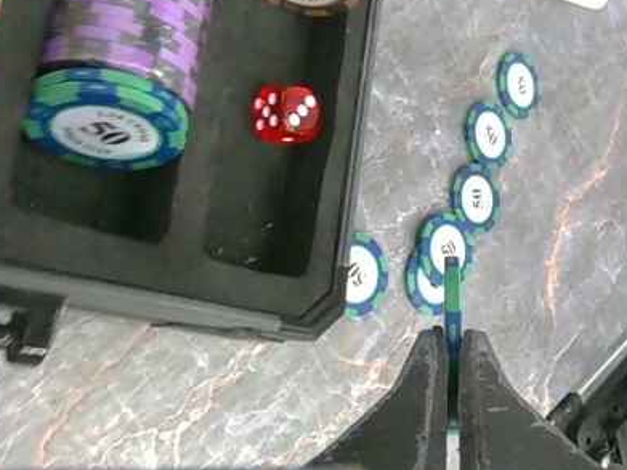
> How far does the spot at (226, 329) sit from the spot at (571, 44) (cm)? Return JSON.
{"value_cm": 33.7}
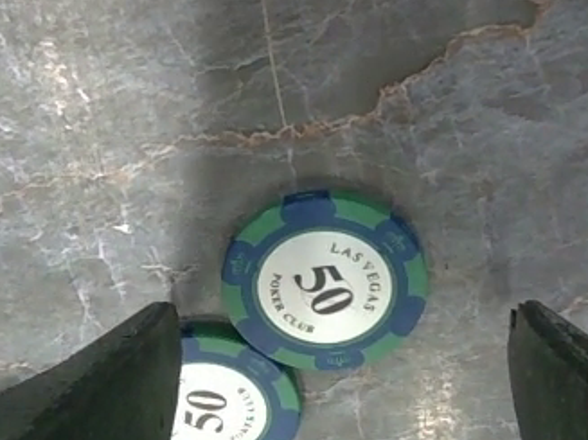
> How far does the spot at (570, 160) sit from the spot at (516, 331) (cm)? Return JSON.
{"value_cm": 3.2}
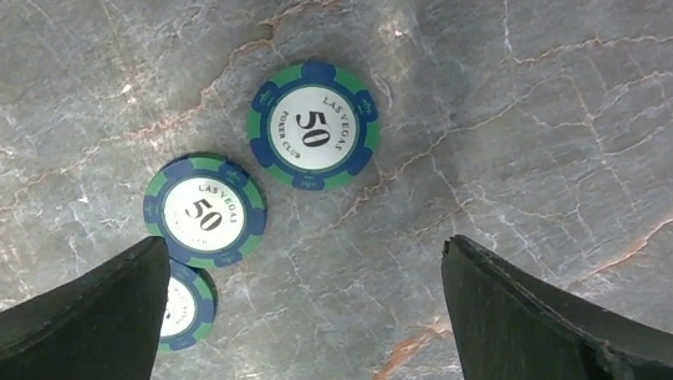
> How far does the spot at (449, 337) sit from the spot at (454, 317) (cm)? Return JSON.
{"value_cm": 6.1}
